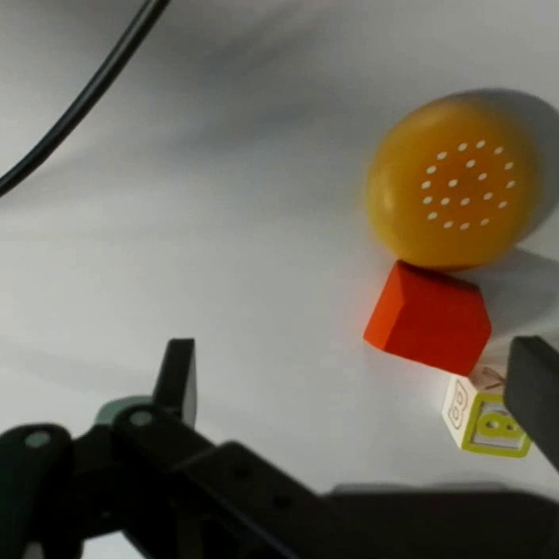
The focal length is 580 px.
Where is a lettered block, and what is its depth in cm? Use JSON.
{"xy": [485, 430], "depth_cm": 26.0}
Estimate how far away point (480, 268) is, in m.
0.264
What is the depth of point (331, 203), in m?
0.256
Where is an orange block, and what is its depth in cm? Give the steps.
Pixel: (429, 326)
Edge pixels: (378, 300), (488, 337)
Span in the image = √((488 - 378)² + (337 - 300)²) = 116 px
Real span ≈ 4.8 cm
Distance from the camera = focal length · real span / span in the image = 580 · 4.8 / 116 = 24.0 cm
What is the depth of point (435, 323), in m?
0.246
